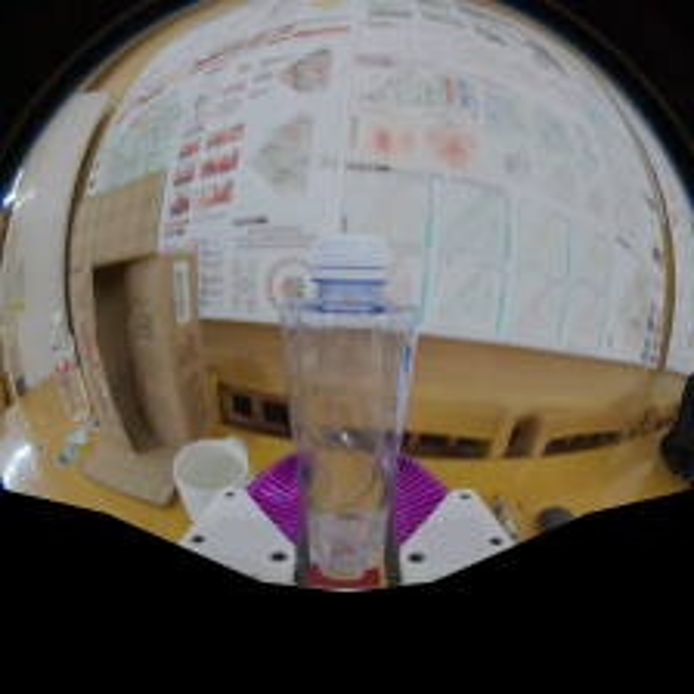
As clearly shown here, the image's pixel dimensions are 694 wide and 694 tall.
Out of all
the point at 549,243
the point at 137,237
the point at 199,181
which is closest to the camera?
the point at 137,237

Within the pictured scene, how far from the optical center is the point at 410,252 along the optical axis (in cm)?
35.0

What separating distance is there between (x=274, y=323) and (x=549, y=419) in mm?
509

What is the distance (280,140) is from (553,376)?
0.612 metres

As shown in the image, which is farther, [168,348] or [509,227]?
[509,227]

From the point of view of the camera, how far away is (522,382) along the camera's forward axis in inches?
15.68

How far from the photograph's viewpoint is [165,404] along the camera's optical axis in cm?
31.0

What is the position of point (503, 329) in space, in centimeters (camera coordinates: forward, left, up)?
(35.9, -23.4, 2.4)

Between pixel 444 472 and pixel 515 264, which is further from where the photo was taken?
pixel 444 472

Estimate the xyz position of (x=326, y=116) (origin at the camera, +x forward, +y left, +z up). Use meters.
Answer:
(0.301, 0.032, 0.355)

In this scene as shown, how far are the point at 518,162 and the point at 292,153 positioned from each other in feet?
1.155

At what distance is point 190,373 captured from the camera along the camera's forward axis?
338mm

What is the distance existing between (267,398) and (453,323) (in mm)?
351

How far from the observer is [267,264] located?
38.0 cm

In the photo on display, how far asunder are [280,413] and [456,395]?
0.331 metres

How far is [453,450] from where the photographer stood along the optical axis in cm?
46.7

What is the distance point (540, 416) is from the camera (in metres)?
0.382

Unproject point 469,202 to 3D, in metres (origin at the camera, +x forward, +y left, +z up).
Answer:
(0.316, -0.172, 0.202)

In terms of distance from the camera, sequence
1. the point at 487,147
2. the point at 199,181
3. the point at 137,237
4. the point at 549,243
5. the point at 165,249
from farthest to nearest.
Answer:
the point at 165,249 > the point at 199,181 > the point at 549,243 > the point at 487,147 > the point at 137,237

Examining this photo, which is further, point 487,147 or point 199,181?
point 199,181

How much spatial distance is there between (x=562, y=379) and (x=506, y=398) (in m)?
0.128

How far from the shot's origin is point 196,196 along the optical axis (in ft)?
1.205

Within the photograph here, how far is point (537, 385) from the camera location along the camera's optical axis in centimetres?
39.4
